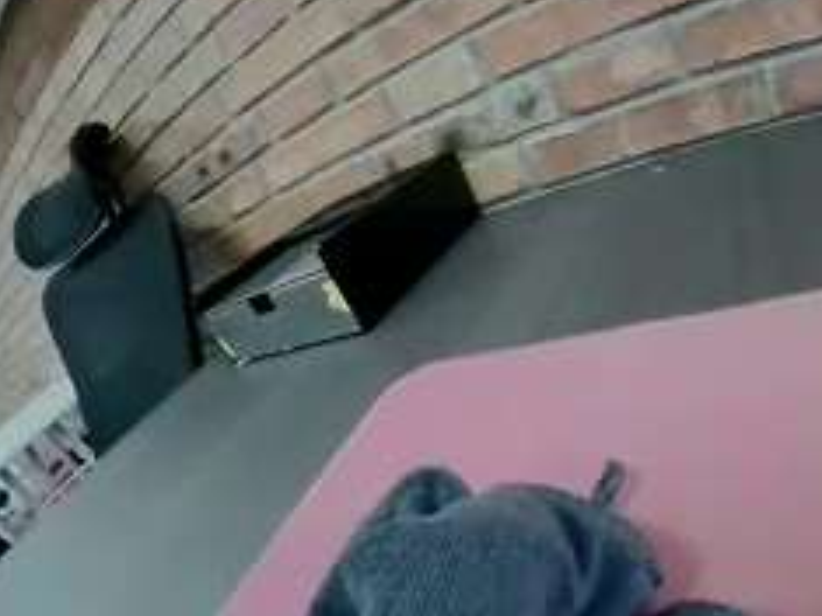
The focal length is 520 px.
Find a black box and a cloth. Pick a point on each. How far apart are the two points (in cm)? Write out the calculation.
Black box: at (334, 281), depth: about 39.7 cm
Cloth: at (449, 593), depth: about 9.5 cm
Difference in the image plane: about 14.6 cm
Depth difference = 39.7 - 9.5 = 30.2 cm
Straight-line distance = sqrt(difference in the image plane^2 + depth difference^2) = sqrt(14.6^2 + 30.2^2) = 33.5 cm
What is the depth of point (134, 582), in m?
0.25
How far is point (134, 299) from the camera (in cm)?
74.6
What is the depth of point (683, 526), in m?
0.14
